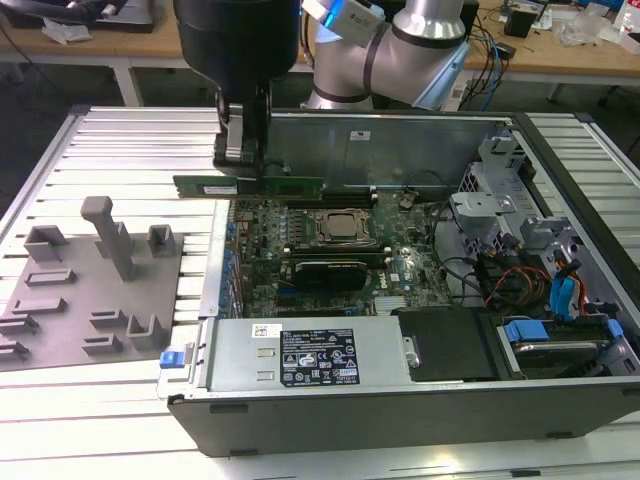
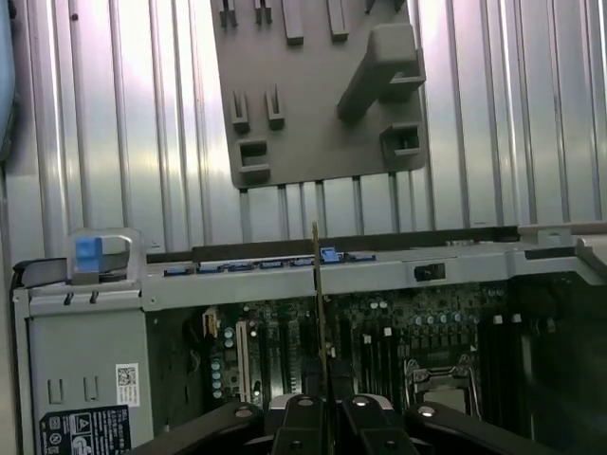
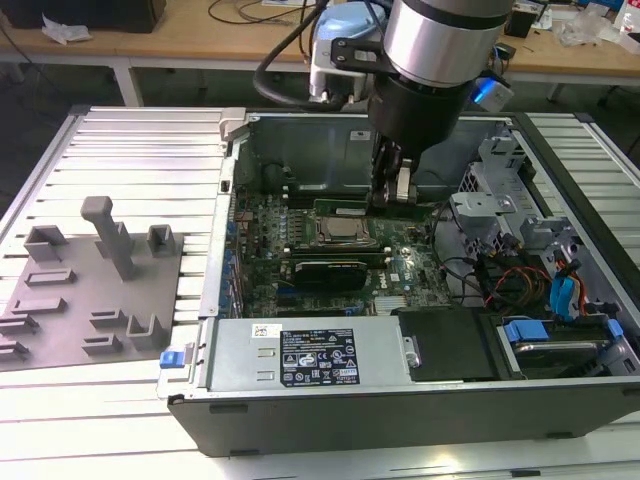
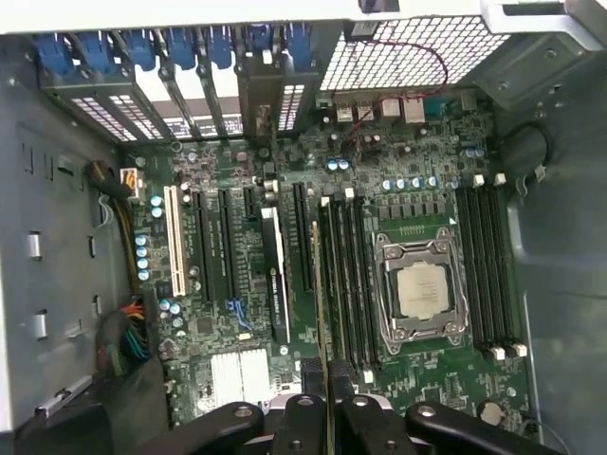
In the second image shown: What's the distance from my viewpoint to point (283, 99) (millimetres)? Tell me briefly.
387mm or so.
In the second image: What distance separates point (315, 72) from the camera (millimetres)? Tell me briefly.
390mm.
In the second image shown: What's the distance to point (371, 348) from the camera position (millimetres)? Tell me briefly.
Estimated at 376mm.
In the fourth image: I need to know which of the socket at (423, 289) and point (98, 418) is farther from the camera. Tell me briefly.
The socket at (423, 289) is further.
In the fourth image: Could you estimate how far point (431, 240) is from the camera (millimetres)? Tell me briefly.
Close to 323mm.
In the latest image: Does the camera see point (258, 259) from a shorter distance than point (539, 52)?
No
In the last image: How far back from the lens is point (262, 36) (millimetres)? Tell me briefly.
Its depth is about 198mm.
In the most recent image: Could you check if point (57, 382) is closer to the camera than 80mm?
No
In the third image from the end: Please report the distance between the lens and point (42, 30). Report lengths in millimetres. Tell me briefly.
Maybe 374mm.
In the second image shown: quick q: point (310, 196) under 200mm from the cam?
No
